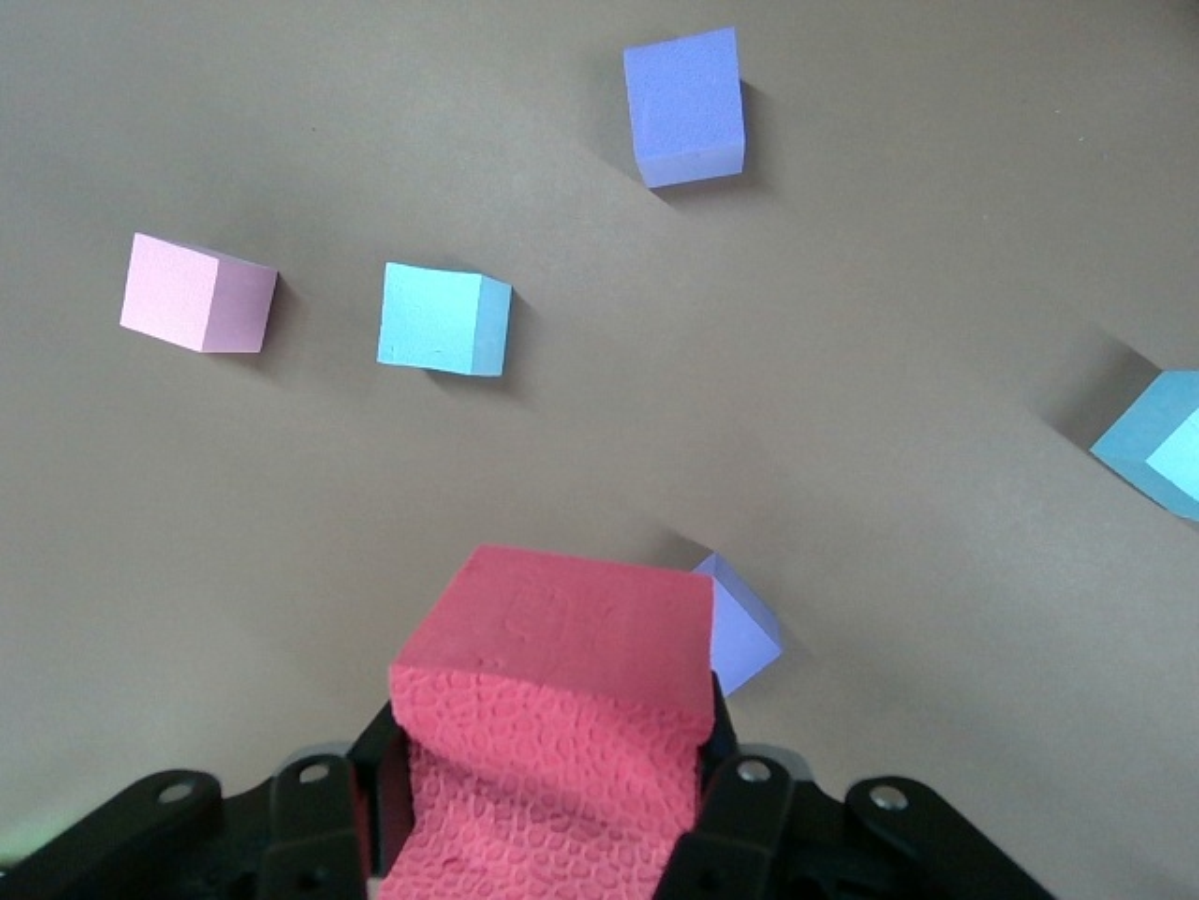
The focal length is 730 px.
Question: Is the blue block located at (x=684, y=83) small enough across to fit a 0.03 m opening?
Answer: no

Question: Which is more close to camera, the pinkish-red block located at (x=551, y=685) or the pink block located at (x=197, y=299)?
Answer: the pinkish-red block

